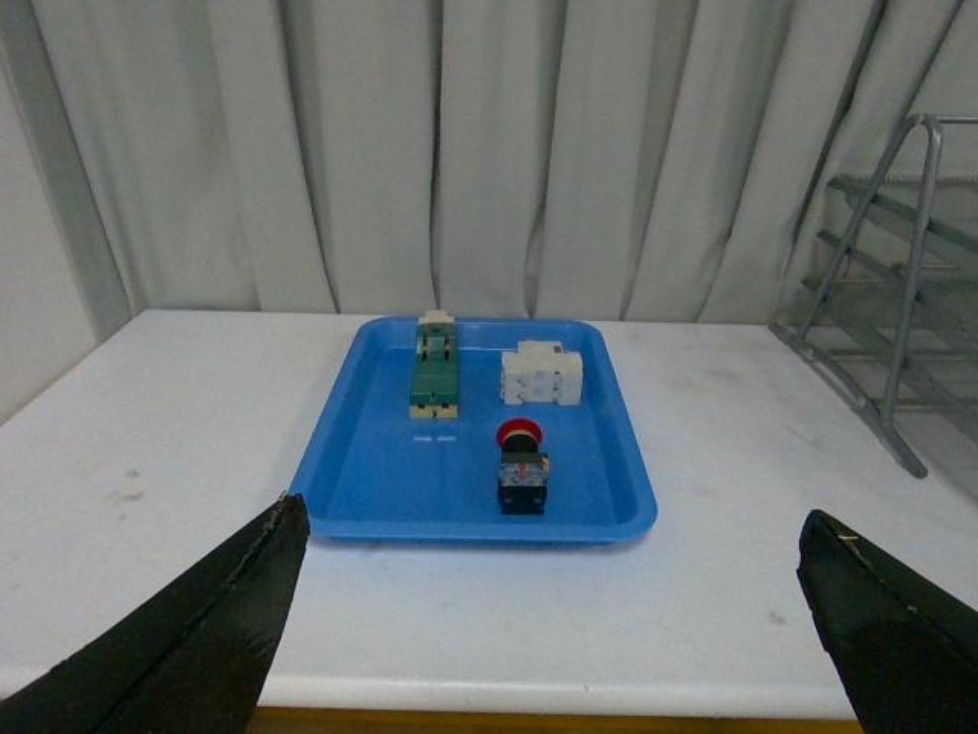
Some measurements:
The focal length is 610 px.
| left or right from the gripper to the blue tray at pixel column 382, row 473 | left |
| the blue tray z distance from camera (centimeters) | 49.7 |
